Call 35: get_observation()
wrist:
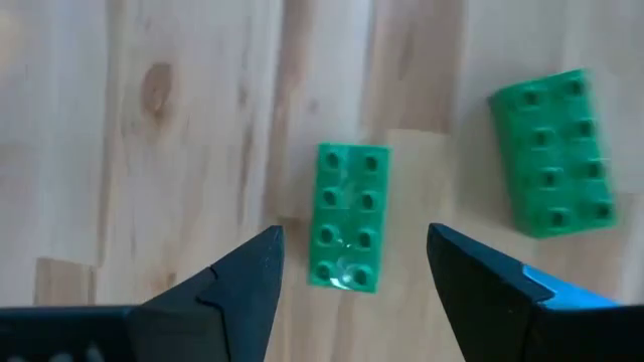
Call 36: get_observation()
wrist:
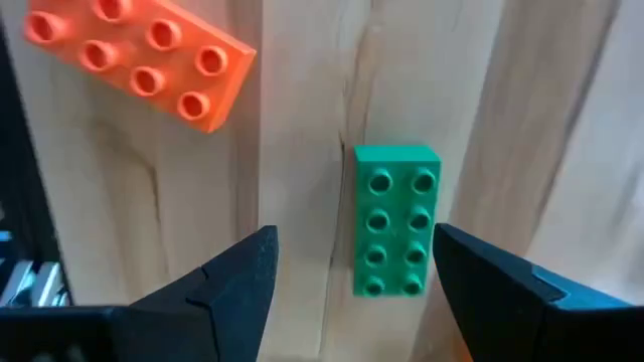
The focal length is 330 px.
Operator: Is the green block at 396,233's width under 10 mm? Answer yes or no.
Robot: no
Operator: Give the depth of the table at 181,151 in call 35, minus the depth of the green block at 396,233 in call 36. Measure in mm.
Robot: 40
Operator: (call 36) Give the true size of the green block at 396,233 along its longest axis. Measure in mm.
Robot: 66
